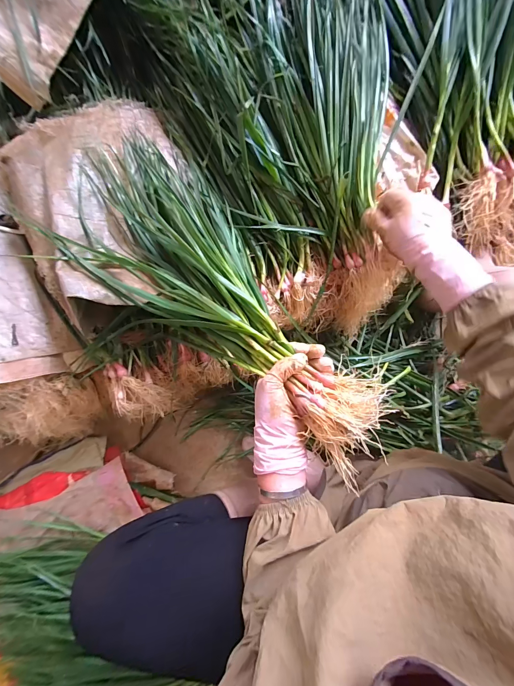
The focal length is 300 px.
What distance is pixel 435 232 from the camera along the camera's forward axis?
15.18 inches

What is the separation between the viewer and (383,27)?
0.516 meters

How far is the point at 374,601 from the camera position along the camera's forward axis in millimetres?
202

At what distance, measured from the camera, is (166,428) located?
749 millimetres

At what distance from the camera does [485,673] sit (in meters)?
0.162

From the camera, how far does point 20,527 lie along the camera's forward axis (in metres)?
0.741

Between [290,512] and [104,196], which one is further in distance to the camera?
[104,196]

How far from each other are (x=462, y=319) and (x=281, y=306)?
28.9 centimetres

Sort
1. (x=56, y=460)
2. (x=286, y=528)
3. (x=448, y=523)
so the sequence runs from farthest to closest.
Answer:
1. (x=56, y=460)
2. (x=286, y=528)
3. (x=448, y=523)

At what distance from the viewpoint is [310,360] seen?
0.398 meters

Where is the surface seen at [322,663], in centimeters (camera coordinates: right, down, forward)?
(3.7, 18.1, 17.0)

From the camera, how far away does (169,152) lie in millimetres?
565

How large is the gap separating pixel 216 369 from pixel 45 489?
0.569 m

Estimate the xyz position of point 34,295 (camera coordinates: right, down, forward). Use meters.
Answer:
(-0.471, -0.101, 0.637)

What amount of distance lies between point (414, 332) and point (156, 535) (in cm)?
63.2

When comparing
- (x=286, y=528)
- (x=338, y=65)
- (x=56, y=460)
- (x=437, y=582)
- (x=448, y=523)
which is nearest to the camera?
(x=437, y=582)

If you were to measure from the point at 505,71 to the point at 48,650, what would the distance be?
56.84 inches

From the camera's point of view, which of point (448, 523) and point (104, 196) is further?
point (104, 196)

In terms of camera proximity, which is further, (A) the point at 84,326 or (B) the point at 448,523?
(A) the point at 84,326

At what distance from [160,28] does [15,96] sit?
29.0 cm

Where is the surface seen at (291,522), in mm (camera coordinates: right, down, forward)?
(39, 205, 344)

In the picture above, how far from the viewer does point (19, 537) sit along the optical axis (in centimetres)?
73.8

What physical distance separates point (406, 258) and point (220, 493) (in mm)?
430
